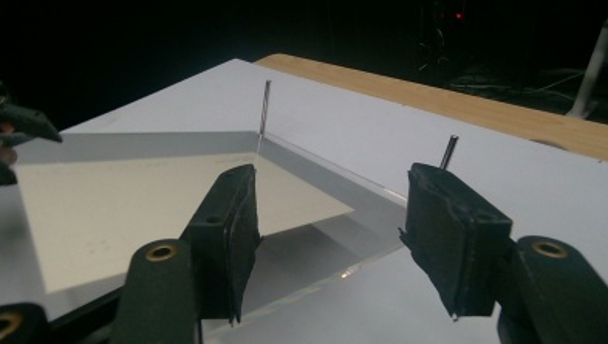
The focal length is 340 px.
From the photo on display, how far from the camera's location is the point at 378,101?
440 mm

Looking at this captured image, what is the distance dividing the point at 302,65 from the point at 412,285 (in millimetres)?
503

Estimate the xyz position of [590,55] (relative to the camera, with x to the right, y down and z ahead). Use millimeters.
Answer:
(1256, -513, 1465)

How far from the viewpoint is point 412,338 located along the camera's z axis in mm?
202

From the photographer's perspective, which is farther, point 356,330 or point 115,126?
point 115,126

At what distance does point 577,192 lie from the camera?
0.891 ft

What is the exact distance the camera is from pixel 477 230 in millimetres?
69

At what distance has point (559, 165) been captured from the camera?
11.81 inches

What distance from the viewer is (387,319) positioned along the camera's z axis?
0.213m

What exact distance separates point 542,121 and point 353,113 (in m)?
0.217

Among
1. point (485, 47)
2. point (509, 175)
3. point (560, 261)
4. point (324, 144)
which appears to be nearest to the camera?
point (560, 261)

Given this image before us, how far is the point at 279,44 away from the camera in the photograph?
4.258 feet

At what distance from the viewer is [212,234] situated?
0.226 feet

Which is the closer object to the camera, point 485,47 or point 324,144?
point 324,144

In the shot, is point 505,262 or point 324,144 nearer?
point 505,262

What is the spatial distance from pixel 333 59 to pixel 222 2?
25.03 inches

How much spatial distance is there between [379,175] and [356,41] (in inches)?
54.34

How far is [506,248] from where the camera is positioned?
0.230ft

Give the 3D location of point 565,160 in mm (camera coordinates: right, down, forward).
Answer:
(236, -11, 302)

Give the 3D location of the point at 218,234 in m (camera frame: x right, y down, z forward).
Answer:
(-0.017, 0.013, 0.069)

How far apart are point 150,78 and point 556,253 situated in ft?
3.430

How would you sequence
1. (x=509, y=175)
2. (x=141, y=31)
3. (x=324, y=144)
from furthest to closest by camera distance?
1. (x=141, y=31)
2. (x=324, y=144)
3. (x=509, y=175)

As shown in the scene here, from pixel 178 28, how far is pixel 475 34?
149.7 cm
